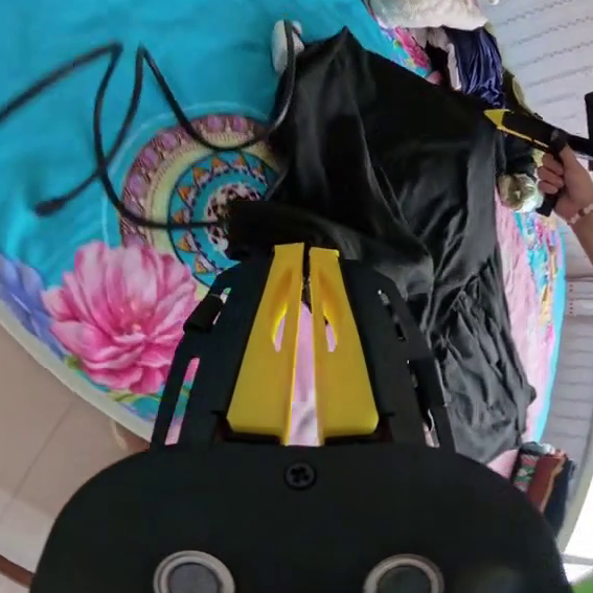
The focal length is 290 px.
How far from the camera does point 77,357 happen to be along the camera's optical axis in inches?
9.19

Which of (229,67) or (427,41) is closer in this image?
(229,67)

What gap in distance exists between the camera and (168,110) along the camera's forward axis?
231mm

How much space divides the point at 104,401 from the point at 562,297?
2719 mm

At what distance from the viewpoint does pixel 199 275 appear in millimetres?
264

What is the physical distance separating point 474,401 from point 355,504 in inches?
28.49

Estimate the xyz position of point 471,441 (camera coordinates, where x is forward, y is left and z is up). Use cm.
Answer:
(62.1, -42.6, -38.3)

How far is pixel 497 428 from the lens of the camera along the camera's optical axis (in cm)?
75.1

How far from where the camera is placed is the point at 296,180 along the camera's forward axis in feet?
0.913

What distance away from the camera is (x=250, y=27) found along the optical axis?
0.875ft

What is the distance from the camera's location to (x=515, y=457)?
3.562 feet

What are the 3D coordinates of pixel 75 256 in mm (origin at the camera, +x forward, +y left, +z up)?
(207, 187, 26)

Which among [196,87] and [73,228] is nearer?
[73,228]

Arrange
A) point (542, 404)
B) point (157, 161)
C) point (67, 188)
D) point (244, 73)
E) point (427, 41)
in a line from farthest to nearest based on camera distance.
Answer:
point (542, 404)
point (427, 41)
point (244, 73)
point (157, 161)
point (67, 188)

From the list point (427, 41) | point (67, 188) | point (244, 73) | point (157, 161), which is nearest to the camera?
point (67, 188)

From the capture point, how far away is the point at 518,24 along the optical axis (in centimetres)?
92.7

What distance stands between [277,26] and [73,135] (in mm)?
282

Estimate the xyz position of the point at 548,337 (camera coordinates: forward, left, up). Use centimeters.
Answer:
(145.3, -158.3, -33.3)

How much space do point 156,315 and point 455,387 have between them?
543 millimetres

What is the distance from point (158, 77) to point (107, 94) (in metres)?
0.054

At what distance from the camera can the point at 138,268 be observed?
0.774ft

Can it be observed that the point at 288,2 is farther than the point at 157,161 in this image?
Yes

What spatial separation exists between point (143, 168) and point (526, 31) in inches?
87.59
